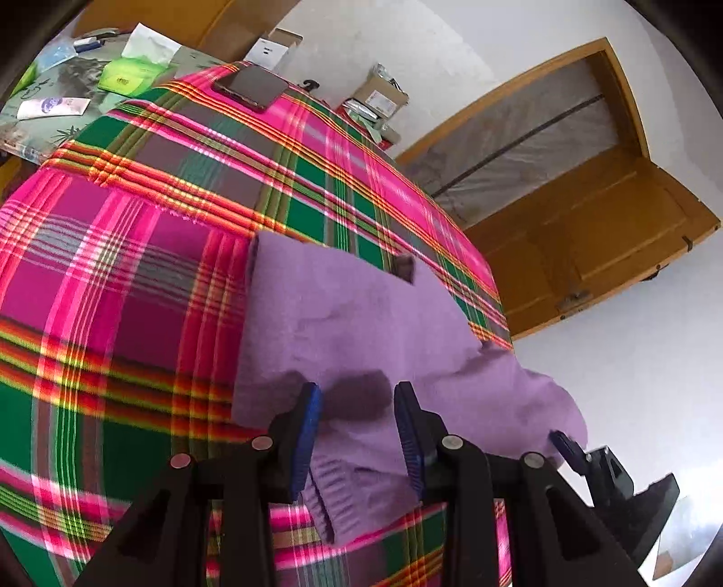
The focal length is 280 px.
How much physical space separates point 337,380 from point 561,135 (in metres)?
2.07

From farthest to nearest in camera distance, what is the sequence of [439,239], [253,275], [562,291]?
[562,291], [439,239], [253,275]

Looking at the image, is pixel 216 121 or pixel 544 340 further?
pixel 544 340

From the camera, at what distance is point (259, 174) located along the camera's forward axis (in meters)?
0.21

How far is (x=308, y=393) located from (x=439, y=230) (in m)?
0.47

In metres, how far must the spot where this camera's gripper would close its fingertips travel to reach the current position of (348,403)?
0.02

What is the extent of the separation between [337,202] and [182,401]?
0.24m

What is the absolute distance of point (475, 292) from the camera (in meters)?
0.50

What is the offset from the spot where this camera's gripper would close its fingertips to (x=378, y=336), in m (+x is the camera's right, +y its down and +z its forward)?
(0.013, -0.023, 0.035)

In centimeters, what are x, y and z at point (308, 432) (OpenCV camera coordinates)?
(-1.8, 4.1, 9.2)

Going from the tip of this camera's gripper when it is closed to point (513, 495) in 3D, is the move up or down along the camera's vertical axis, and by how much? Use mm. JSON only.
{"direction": "down", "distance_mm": 18}

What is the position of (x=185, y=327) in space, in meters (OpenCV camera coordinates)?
(-0.090, 0.005, 0.126)

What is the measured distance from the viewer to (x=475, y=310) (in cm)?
45.7

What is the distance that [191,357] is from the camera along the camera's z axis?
0.402 feet

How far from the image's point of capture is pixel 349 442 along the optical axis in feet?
0.47

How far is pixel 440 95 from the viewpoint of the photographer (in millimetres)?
969

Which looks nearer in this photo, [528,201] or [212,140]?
[212,140]

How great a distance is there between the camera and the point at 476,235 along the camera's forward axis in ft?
5.93

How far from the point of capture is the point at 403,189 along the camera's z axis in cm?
44.5

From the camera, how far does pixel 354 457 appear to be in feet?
0.48

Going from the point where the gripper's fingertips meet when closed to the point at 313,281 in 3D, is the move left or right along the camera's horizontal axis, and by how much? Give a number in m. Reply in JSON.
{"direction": "left", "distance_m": 0.025}

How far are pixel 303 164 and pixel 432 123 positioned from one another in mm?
1242

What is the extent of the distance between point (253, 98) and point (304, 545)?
0.41 m

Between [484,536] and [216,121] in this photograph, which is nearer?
[484,536]

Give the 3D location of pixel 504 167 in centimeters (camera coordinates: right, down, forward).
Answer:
(97.1, -99.4, 146.7)

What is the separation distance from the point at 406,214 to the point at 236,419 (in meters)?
0.37

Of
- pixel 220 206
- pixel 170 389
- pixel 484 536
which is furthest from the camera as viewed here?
pixel 220 206
